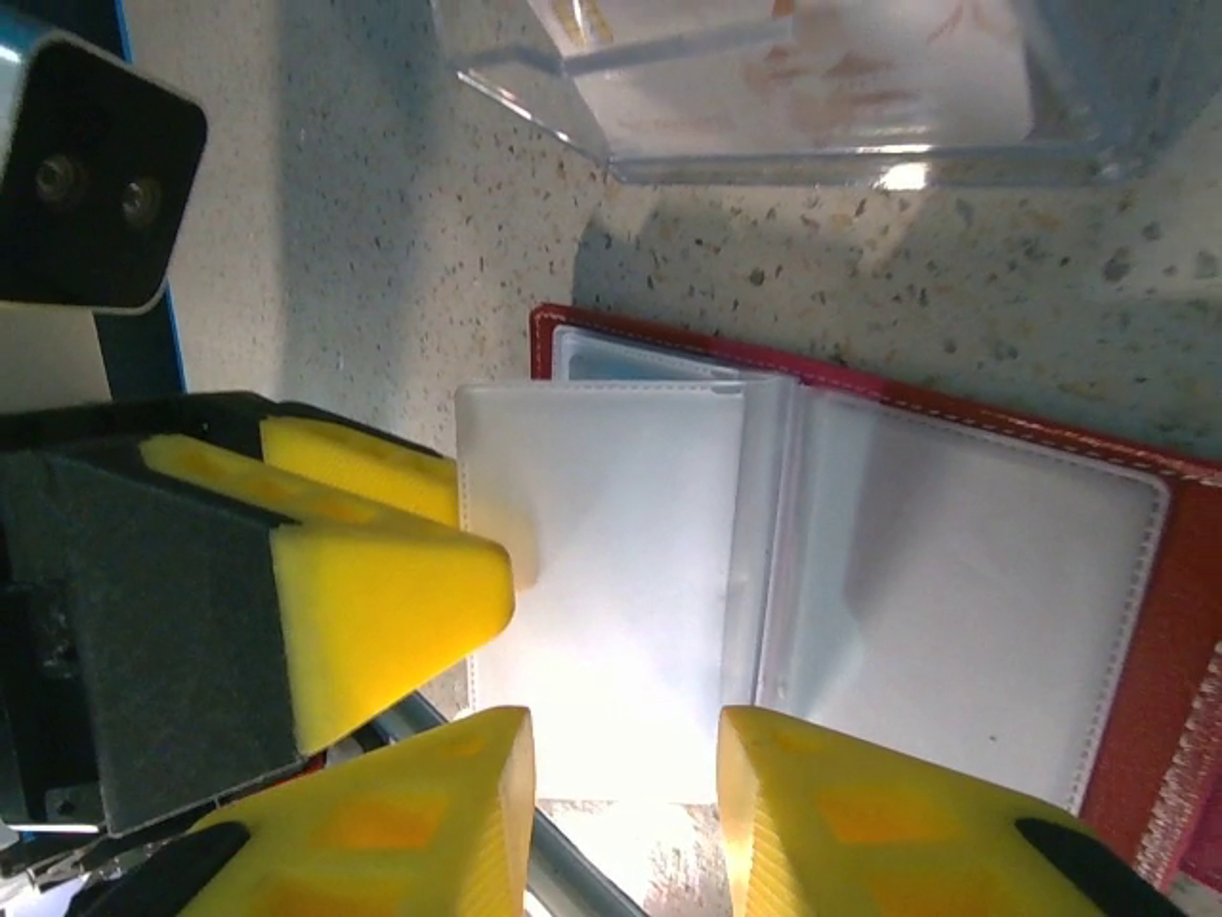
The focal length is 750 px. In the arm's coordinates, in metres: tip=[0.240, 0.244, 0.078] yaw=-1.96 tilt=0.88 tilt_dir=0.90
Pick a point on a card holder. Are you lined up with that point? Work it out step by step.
Card holder: pixel (1182, 631)
Spot straight below the gripper: (882, 608)
Offset right in the picture ≈ 0.042 m
Offset up in the picture ≈ 0.012 m (as if seen from straight overhead; perspective puts the point's pixel below the landing spot)
Picture right, in the arm's axes = (cos(yaw), sin(yaw)) = (cos(-1.96), sin(-1.96)) = (-0.379, -0.925)
Picture up, in the arm's axes = (-sin(yaw), cos(yaw)) = (0.925, -0.379)
Move = offset right × picture right + offset up × picture up = 0.042 × (-0.379, -0.925) + 0.012 × (0.925, -0.379) = (-0.005, -0.043) m
New position = tip + move = (0.240, 0.244) + (-0.005, -0.043) = (0.235, 0.201) m
Distance to move = √((-0.005)² + (-0.043)²) = 0.043 m
Lined up (within 0.02 m)? 0.043 ≥ 0.02, so no
